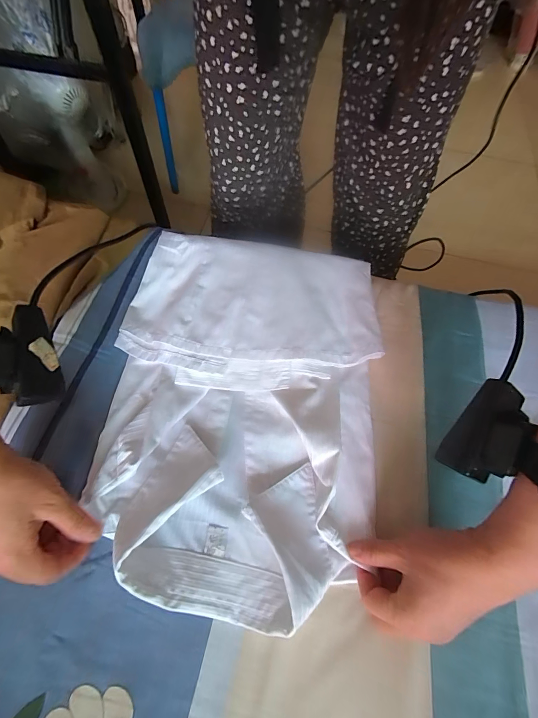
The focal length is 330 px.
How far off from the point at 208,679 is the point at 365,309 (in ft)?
1.186

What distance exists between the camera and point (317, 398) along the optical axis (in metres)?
0.328

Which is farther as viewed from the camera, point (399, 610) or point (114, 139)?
point (114, 139)

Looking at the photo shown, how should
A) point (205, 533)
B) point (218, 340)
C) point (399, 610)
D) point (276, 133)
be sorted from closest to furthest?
point (399, 610), point (205, 533), point (218, 340), point (276, 133)

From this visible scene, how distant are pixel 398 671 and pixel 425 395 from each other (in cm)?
23.9

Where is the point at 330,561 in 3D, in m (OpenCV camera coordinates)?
(0.052, 0.171, 0.278)

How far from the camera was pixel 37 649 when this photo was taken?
0.249 meters

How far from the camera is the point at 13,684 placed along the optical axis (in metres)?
0.240

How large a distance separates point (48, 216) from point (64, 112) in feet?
2.151

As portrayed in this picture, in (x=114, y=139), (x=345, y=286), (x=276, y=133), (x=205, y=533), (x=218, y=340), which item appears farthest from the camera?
(x=114, y=139)

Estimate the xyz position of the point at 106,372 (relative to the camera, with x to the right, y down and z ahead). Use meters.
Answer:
(-0.176, 0.014, 0.357)

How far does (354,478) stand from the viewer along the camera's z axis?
30.7cm

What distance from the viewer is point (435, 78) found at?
413 millimetres

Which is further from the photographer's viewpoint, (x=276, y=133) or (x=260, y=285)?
(x=276, y=133)

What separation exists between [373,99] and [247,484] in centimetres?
52.9

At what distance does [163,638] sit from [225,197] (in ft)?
1.845

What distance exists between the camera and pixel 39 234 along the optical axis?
1.380 feet

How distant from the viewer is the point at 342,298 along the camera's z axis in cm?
39.2

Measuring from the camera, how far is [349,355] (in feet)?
1.185

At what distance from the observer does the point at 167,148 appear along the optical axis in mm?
1088

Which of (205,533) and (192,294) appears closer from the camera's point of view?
(205,533)

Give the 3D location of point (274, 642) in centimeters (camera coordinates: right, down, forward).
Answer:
(0.4, 22.3, 25.9)

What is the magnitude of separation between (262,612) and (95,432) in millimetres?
221
